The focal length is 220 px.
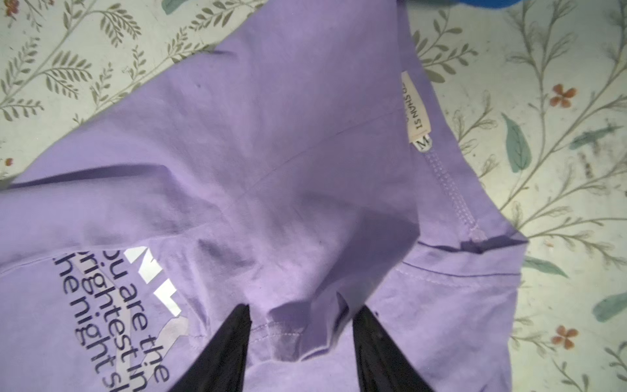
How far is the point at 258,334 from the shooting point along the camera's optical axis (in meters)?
0.150

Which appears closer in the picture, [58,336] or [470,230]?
[470,230]

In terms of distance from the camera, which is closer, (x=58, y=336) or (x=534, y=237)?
(x=534, y=237)

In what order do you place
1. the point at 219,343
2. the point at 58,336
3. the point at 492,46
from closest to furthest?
the point at 219,343, the point at 492,46, the point at 58,336

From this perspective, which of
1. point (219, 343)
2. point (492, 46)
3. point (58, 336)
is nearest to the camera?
point (219, 343)

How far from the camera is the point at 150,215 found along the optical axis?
0.482ft

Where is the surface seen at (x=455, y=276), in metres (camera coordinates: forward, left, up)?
(0.138, -0.096, -0.050)

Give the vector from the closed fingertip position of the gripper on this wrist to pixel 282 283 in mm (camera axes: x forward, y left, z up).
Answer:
(55, 13, -8)

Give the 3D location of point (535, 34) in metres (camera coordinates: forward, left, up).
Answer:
(0.130, -0.138, 0.087)

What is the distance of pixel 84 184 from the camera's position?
14.8 cm

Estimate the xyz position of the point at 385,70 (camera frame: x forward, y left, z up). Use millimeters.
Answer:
(138, -52, 71)

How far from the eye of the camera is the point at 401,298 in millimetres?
145

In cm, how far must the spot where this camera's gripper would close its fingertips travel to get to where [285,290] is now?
5.8

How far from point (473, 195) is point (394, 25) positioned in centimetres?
11.1

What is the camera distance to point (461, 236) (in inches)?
5.51

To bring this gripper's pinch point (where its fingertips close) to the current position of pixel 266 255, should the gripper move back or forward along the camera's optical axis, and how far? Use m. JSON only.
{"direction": "forward", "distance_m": 0.053}

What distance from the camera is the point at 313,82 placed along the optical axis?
141 millimetres

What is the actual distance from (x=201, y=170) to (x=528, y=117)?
20.6cm

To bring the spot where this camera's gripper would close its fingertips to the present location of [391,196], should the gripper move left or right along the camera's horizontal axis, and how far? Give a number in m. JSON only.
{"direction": "right", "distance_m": 0.057}

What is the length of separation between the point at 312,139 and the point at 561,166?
0.153 m

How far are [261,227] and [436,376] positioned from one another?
14.6cm

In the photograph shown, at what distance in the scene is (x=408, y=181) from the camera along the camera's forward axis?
139 millimetres

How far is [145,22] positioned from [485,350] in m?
0.303

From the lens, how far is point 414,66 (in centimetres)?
13.7

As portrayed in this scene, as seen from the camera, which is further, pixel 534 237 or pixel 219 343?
pixel 534 237

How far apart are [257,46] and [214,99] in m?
0.043

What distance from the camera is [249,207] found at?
147 mm
